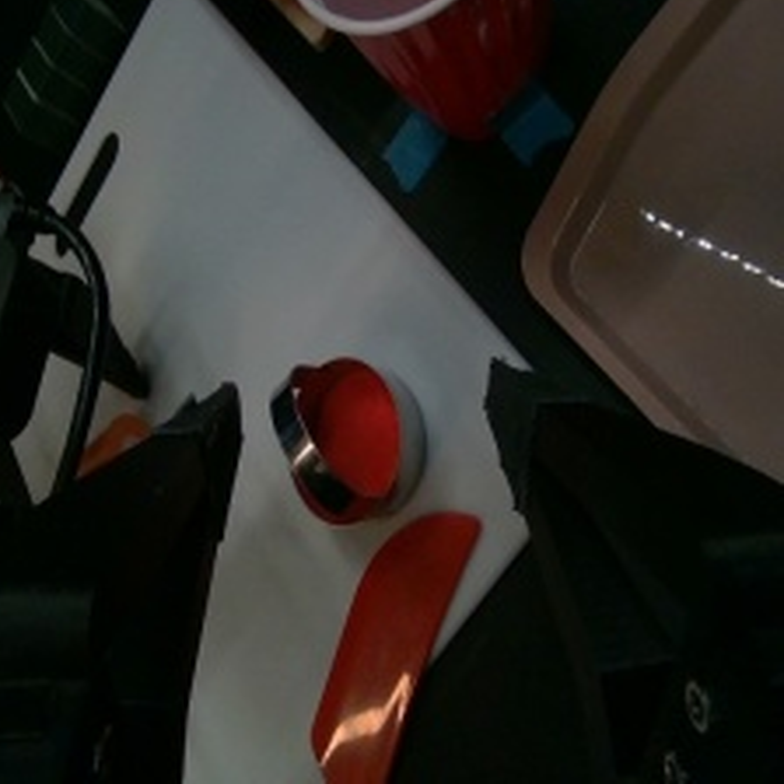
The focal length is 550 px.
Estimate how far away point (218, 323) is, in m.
0.363
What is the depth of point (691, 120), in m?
0.238
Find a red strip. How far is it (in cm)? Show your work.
Position in the image: (397, 642)
Endpoints: (343, 627), (428, 659)
Apparent size = sqrt((428 - 343)^2 + (659 - 627)^2) = 91 px
Actual size ≈ 4.5 cm
Depth = focal length * actual size / apparent size = 550 * 4.5 / 91 = 27.2 cm
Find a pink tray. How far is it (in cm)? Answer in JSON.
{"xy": [677, 204], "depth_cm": 23.7}
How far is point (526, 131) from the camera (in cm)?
27.6
